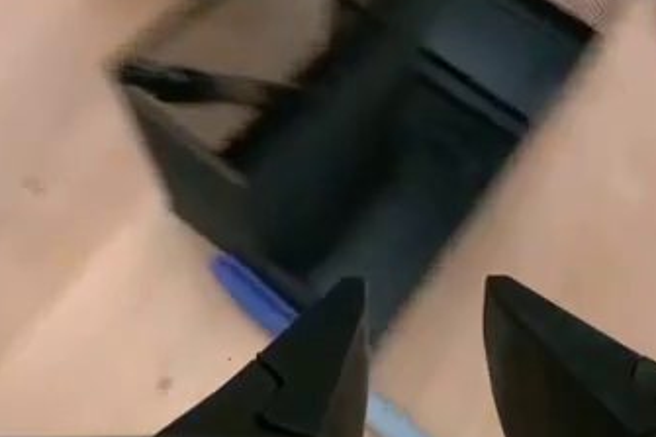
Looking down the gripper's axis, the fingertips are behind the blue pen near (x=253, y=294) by 121 millimeters.
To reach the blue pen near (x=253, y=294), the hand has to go left.
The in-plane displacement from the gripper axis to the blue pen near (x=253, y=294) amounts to 53 millimeters to the left and 68 millimeters down.
